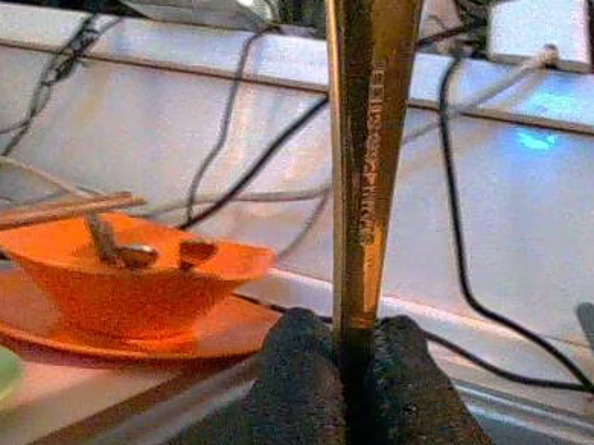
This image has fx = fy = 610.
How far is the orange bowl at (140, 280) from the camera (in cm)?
37.1
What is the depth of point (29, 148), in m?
0.646
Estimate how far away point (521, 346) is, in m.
0.477
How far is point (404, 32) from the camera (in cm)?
7.2
